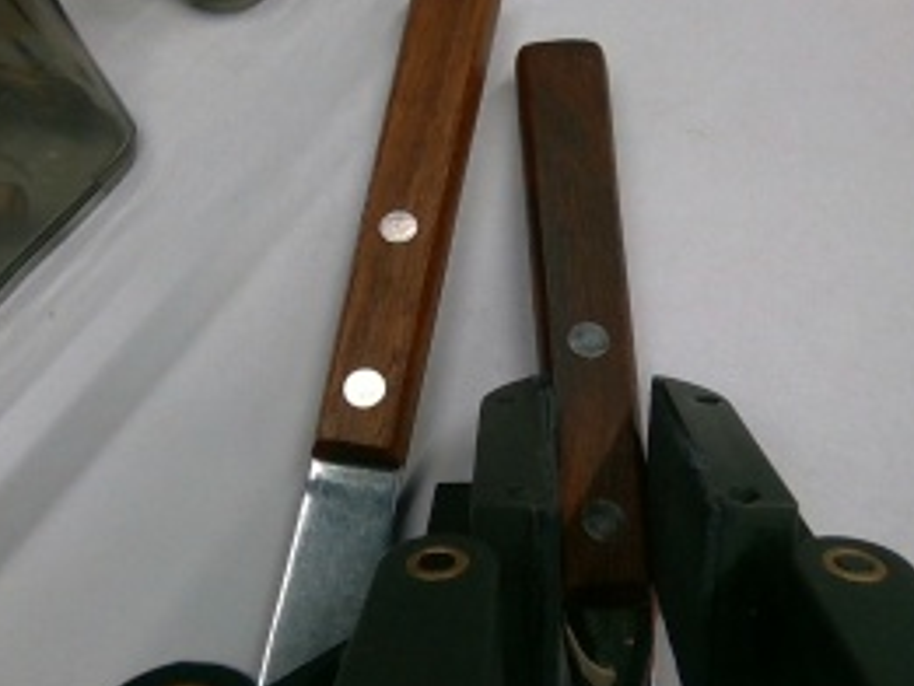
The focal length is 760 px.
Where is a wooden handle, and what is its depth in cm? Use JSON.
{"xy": [379, 355], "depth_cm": 11.0}
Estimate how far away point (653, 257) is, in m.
0.13
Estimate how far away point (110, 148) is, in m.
0.13
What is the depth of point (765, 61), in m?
0.14
